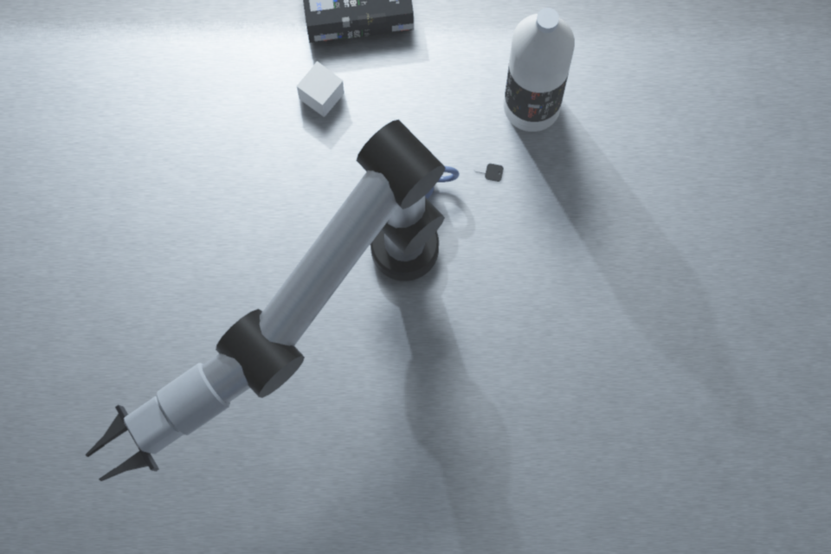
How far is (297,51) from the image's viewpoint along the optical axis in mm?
2510

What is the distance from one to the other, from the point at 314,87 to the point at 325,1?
0.455 ft

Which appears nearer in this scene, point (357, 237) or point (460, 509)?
point (357, 237)

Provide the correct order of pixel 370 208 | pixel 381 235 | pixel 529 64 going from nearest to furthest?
1. pixel 370 208
2. pixel 529 64
3. pixel 381 235

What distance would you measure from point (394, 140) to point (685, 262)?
0.60 metres

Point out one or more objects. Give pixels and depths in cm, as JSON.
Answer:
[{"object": "cube", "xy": [320, 89], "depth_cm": 243.8}]

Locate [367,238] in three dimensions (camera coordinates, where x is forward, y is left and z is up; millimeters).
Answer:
(2046, 61, 49)

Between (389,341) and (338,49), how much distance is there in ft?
1.55

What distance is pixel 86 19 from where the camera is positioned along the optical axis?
99.42 inches

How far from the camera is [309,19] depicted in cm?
245.9

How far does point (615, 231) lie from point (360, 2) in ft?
1.71

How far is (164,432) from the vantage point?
2057mm

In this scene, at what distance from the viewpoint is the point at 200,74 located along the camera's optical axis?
250.0 cm

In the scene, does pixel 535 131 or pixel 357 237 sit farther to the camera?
pixel 535 131

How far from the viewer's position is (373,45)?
2513mm

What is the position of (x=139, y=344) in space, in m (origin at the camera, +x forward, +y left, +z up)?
(2.382, 0.405, -0.099)

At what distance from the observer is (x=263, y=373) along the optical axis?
6.670 ft

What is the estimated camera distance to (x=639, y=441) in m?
2.34
